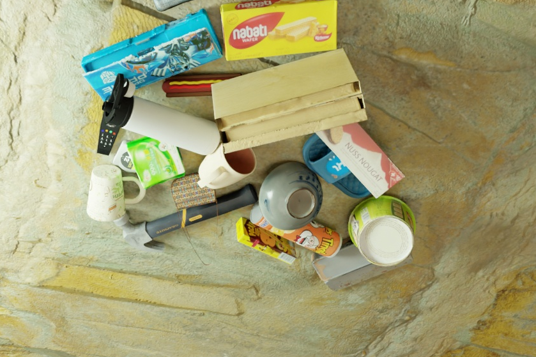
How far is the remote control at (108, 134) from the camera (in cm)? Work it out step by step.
Edge pixels: (105, 117), (97, 151)
Real size across the view ≈ 6.9 cm
Size in pixels = √((105 − 97)² + (151 − 117)²) = 35 px
Focal length ≈ 590 px
Depth = focal length × real size / size in pixels = 590 × 6.9 / 35 = 116.3 cm
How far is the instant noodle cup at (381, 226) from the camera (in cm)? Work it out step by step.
Edge pixels: (382, 195), (382, 266)
Real size across the view ≈ 15.5 cm
Size in pixels = 266 − 195 = 71 px
Depth = focal length × real size / size in pixels = 590 × 15.5 / 71 = 128.8 cm
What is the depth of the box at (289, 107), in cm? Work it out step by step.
Edge pixels: (214, 117), (359, 81)
Real size across the view ≈ 26.2 cm
Size in pixels = √((359 − 214)² + (117 − 81)²) = 149 px
Depth = focal length × real size / size in pixels = 590 × 26.2 / 149 = 103.7 cm
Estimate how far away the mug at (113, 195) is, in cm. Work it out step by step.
Edge pixels: (88, 192), (145, 192)
Real size across the view ≈ 12.0 cm
Size in pixels = 145 − 88 = 57 px
Depth = focal length × real size / size in pixels = 590 × 12.0 / 57 = 124.2 cm
